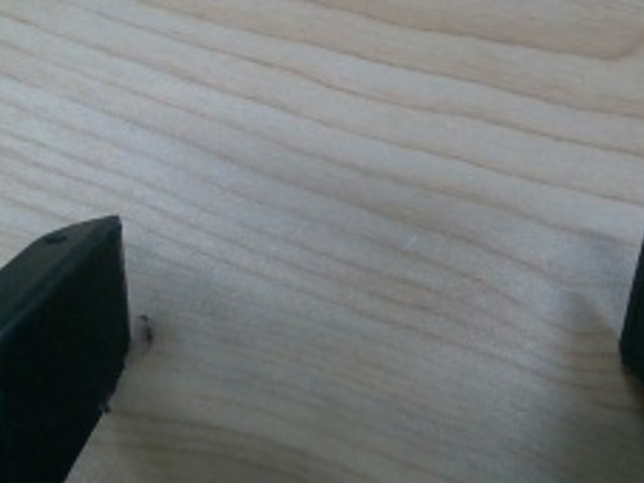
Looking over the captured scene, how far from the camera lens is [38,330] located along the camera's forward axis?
0.07 metres

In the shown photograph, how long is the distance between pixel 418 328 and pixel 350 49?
6.2 centimetres

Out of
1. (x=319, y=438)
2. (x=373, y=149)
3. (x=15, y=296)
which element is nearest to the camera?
(x=15, y=296)

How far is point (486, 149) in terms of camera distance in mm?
121

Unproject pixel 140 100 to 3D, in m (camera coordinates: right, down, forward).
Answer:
(-0.037, -0.029, 0.124)

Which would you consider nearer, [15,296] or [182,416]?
[15,296]

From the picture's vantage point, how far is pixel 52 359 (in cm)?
7.1

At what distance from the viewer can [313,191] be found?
0.380ft

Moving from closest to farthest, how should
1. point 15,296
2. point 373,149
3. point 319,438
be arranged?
point 15,296 → point 319,438 → point 373,149

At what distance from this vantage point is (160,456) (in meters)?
0.10

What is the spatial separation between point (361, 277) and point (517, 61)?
60mm

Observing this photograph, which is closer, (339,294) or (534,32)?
(339,294)

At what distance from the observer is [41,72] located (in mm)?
127

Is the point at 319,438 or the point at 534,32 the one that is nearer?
the point at 319,438

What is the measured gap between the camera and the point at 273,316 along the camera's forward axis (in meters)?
0.11

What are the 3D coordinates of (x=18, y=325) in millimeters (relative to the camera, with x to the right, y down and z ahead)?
(-32, 9, 64)

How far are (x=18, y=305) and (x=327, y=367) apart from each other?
0.168ft

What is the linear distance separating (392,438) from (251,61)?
3.15 inches

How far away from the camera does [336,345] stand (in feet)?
0.34

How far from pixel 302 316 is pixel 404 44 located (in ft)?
0.21

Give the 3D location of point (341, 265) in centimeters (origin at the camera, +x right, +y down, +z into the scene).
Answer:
(0.3, 0.4, 11.0)

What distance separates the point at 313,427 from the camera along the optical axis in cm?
9.9
